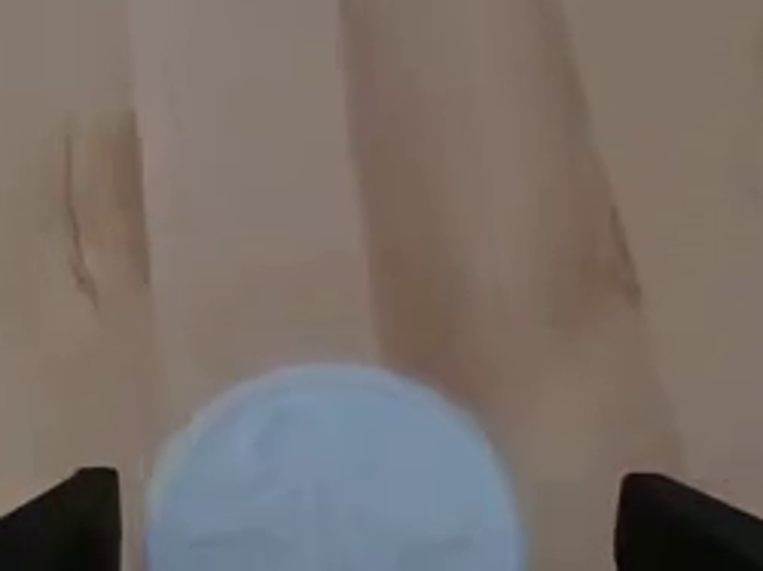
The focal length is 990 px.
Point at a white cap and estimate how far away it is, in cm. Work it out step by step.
Location: (334, 523)
Edge pixels: (148, 560), (523, 560)
Span in pixels = 523 - 148 = 375 px
Real span ≈ 3.6 cm
Distance = focal length * real span / span in pixels = 990 * 3.6 / 375 = 9.5 cm
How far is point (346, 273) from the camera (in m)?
0.189
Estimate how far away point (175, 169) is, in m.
0.196
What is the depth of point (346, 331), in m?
0.185
